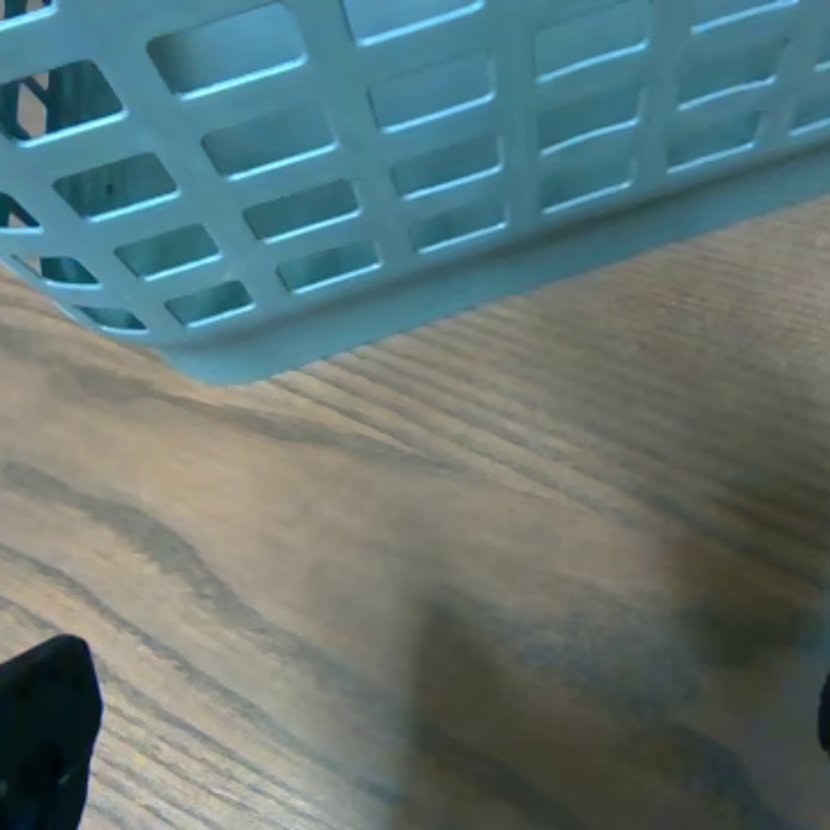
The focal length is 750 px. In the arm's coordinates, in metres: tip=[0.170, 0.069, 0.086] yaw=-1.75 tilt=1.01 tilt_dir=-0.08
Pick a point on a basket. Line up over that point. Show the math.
Basket: at (273, 176)
Going straight down, the gripper lands at: (511, 769)
Error right in the image ≈ -0.041 m
Error up in the image ≈ 0.107 m
Image right, in the arm's axes = (cos(yaw), sin(yaw)) = (cos(-1.75), sin(-1.75)) = (-0.178, -0.984)
Image up, in the arm's axes = (-sin(yaw), cos(yaw)) = (0.984, -0.178)
Move = error right × image right + error up × image up = -0.041 × (-0.178, -0.984) + 0.107 × (0.984, -0.178) = (0.113, 0.021) m
Target = tip + move = (0.170, 0.069) + (0.113, 0.021) = (0.283, 0.090) m
Distance to move = √(0.113² + 0.021²) = 0.115 m
Lined up to begin with (within 0.02 m)? 0.115 ≥ 0.02, so no
